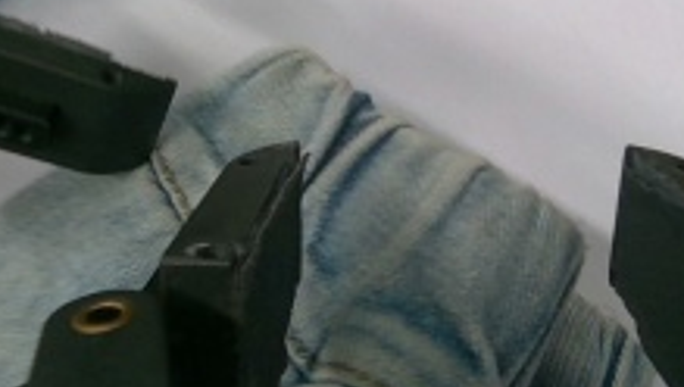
Input: From the viewpoint of this shot, is the spot at pixel x=460, y=10 under 20 in away?
A) Yes B) No
Output: A
Input: In this picture, how far from the camera is the spot at pixel x=619, y=138?
A) 7.7 in B) 3.7 in
Output: A
Input: Range to the spot at pixel x=226, y=57?
A) 16.3 in B) 43.9 in C) 26.8 in D) 10.0 in
Output: D
Input: So how far away from us is the spot at pixel x=616, y=379 in this picture?
A) 2.8 in B) 6.0 in
Output: B
